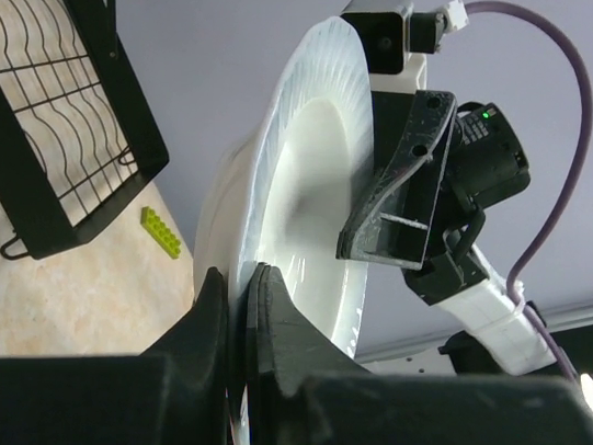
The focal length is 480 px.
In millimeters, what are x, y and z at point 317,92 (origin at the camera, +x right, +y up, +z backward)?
(8, 51, -188)

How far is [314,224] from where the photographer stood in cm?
22.9

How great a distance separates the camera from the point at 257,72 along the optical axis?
720 millimetres

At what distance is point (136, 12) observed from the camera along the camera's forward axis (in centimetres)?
67.0

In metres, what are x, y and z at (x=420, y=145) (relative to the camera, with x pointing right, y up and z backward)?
(0.066, 0.042, -0.262)

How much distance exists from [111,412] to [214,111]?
0.75 meters

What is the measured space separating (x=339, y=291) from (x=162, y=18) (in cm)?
59.2

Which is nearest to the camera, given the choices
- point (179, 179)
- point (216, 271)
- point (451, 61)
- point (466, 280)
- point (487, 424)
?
point (487, 424)

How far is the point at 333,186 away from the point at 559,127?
2.235 feet

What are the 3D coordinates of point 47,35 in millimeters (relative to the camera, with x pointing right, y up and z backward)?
(-282, 212, -505)

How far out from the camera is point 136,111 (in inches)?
23.79

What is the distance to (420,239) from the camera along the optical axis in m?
0.28

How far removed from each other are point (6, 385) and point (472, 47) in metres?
0.79

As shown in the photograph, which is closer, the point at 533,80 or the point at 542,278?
the point at 533,80

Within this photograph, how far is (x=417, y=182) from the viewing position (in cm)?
28.0

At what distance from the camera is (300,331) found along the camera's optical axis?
9.3 centimetres

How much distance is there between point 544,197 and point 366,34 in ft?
2.12

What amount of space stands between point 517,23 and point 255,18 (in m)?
0.38

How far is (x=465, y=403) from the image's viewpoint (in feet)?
0.11

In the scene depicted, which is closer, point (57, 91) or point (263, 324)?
point (263, 324)

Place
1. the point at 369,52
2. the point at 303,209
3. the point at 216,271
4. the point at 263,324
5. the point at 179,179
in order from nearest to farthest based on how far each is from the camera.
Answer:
the point at 263,324, the point at 216,271, the point at 303,209, the point at 369,52, the point at 179,179

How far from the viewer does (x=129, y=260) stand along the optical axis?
1.940 feet

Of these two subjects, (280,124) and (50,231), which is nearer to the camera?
(280,124)
